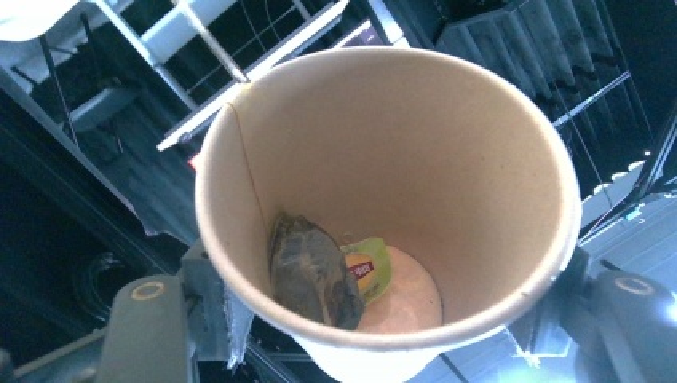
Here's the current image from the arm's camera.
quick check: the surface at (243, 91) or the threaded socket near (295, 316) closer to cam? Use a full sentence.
I can't tell, because I don't see any threaded socket.
Do you have the paper cup in sight? Write 1 for yes and 0 for no.
1
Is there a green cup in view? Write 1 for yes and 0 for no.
0
What is the distance between the camera and the surface at (32, 217)? Use a full sentence.
From the look of it, the surface at (32, 217) is 101.4 cm from the camera.
